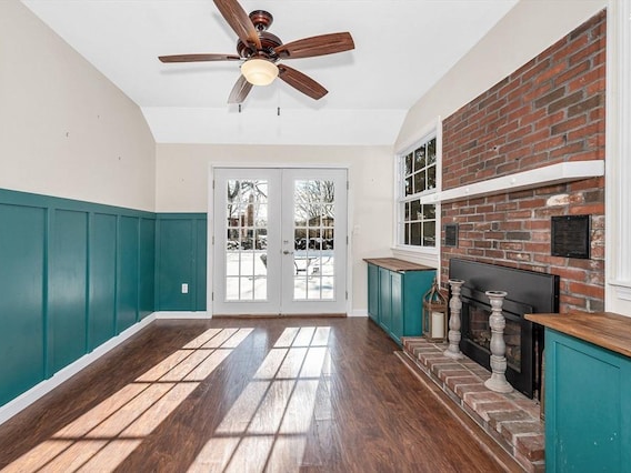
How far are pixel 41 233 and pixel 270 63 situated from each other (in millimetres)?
1999

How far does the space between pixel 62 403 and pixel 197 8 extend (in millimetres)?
2870

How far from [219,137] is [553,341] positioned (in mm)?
4094

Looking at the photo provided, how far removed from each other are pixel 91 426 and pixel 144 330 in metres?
2.03

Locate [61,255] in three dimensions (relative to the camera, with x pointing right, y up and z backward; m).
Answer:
(-1.98, -0.15, -2.50)

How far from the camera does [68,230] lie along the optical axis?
2.58 meters

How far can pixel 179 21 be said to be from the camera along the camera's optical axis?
7.73ft

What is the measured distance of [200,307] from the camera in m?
4.39

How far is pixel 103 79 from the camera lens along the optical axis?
3.12 m

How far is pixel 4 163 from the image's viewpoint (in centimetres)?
199

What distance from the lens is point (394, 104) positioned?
13.2ft

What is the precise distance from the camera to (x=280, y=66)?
2.25m

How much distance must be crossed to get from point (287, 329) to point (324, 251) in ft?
3.96

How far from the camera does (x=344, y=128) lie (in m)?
4.36

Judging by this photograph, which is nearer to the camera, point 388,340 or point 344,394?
point 344,394

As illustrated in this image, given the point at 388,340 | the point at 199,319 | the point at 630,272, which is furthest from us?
the point at 199,319

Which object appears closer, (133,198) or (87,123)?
(87,123)

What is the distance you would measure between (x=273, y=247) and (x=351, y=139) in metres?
1.80

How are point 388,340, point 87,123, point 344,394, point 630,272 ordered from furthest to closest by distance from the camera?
point 388,340 > point 87,123 > point 344,394 > point 630,272

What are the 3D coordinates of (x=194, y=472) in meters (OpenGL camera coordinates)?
(-0.60, -1.18, -1.63)

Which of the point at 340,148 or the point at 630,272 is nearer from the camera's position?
the point at 630,272

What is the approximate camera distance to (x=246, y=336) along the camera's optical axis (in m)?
3.66

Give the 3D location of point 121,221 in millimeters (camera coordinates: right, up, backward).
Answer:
(-2065, 160, -3427)
